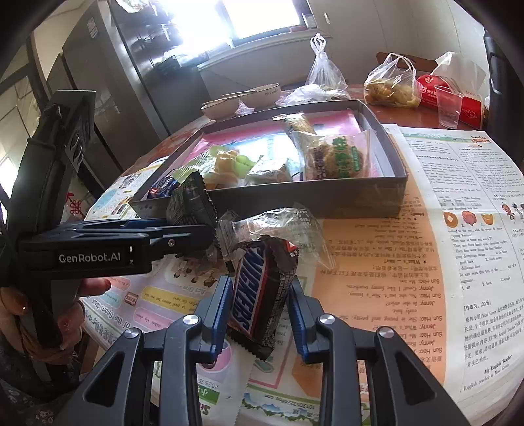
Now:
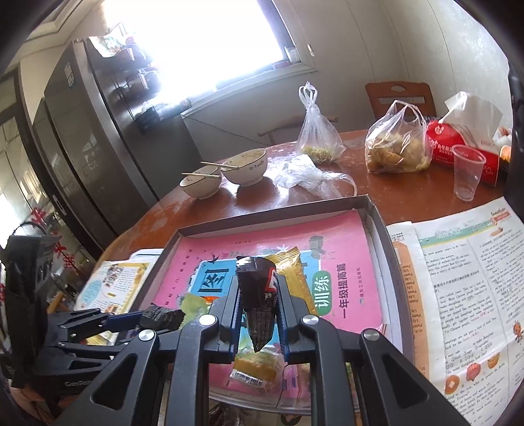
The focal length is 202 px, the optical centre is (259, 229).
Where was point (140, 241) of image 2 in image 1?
[159, 155]
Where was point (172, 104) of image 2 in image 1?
[191, 56]
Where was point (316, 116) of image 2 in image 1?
[324, 61]
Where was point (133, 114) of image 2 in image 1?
[153, 62]
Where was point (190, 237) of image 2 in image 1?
[211, 134]
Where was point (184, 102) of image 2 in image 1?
[202, 55]
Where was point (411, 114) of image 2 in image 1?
[404, 65]
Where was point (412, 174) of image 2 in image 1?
[403, 108]
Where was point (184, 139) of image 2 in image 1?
[200, 89]
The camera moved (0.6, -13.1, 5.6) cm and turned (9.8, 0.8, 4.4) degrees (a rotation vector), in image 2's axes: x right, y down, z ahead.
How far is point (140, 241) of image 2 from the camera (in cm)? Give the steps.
In image 1: (159, 155)
Lens distortion: too large to triangulate
Depth ≈ 45.5 cm
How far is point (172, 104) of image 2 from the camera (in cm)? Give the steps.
In image 1: (191, 56)
Lens distortion: too large to triangulate
Depth ≈ 86.1 cm
